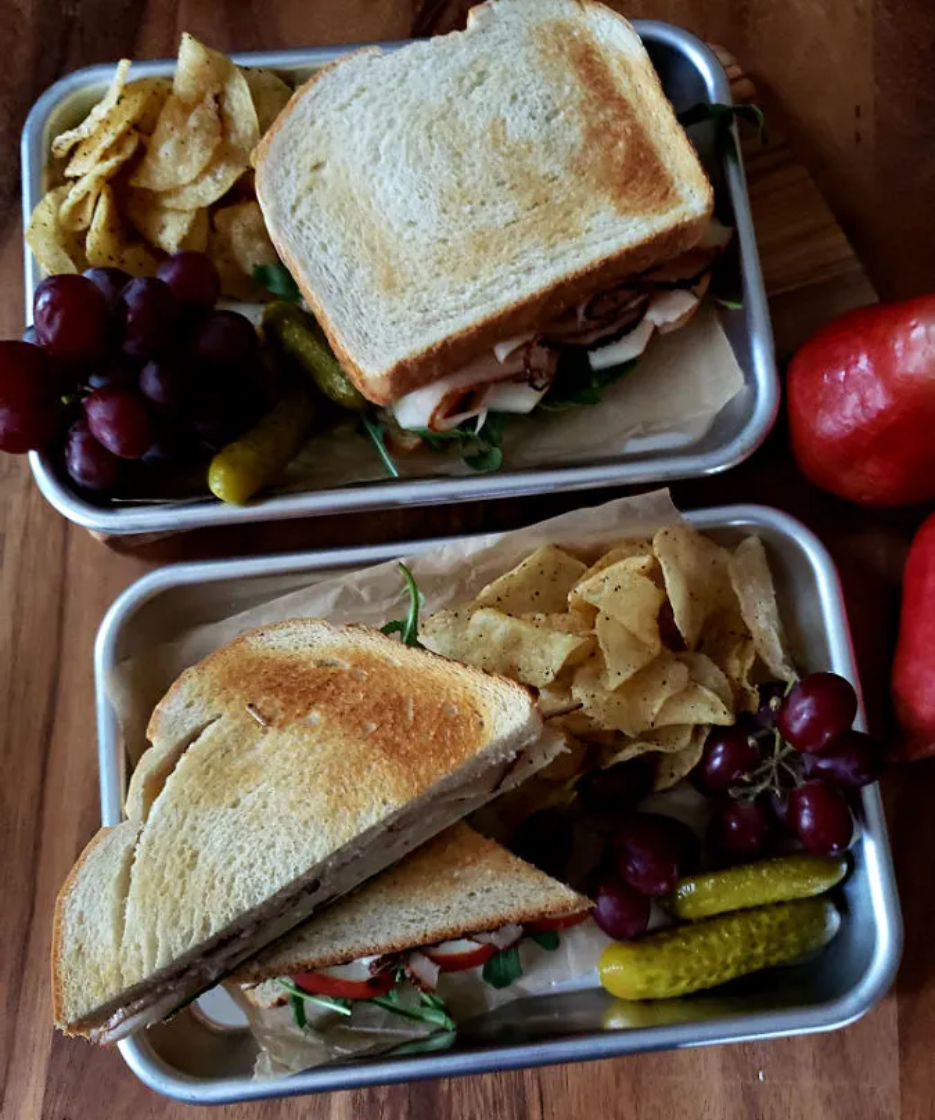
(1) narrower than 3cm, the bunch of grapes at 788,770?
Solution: No.
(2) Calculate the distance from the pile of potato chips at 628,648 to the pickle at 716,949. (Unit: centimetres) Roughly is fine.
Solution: Roughly 9cm.
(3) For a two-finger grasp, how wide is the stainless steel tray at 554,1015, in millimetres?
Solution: Roughly 241mm.
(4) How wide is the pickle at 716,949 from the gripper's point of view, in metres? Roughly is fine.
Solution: Roughly 0.02m.
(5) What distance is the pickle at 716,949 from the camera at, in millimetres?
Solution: Roughly 476mm.
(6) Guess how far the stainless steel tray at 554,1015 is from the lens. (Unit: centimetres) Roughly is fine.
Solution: Roughly 49cm.
